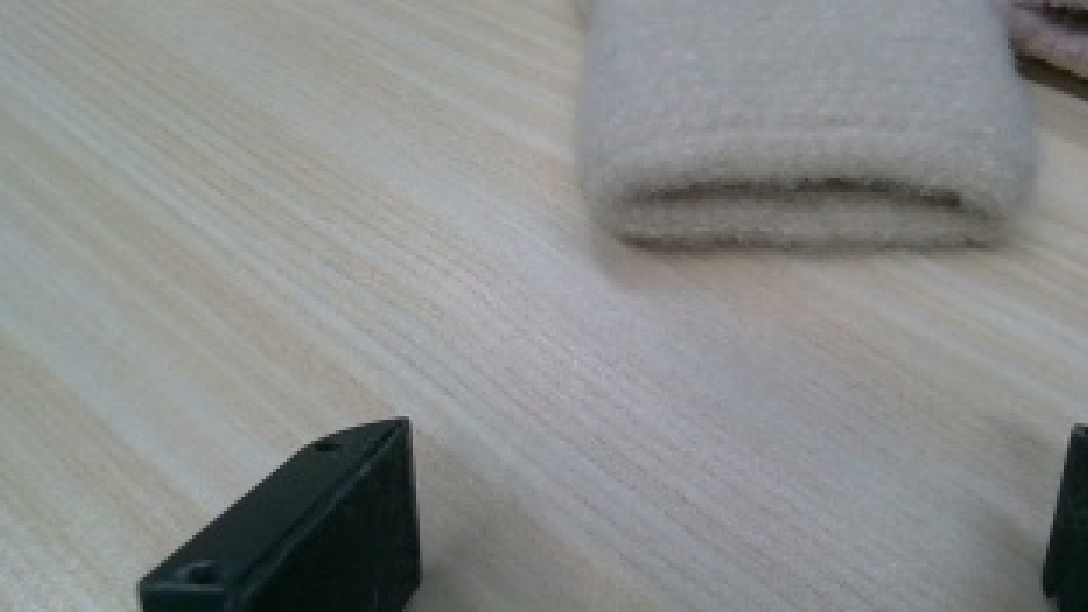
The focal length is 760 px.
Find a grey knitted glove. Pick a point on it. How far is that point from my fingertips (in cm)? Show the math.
Where the fingertips would meet: at (716, 446), depth: about 11.2 cm
Grey knitted glove: at (802, 110), depth: about 11.3 cm
Forward = object depth - fingertip depth = 11.3 - 11.2 = 0.1 cm
Right of the fingertips: about 1.3 cm
Down from the fingertips: about -5.0 cm
Total distance = sqrt(forward^2 + right^2 + down^2) = sqrt(0.1^2 + 1.3^2 + (-5.0)^2) = 5.2 cm
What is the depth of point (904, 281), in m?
0.124
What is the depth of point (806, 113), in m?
0.113
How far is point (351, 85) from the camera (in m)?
0.146
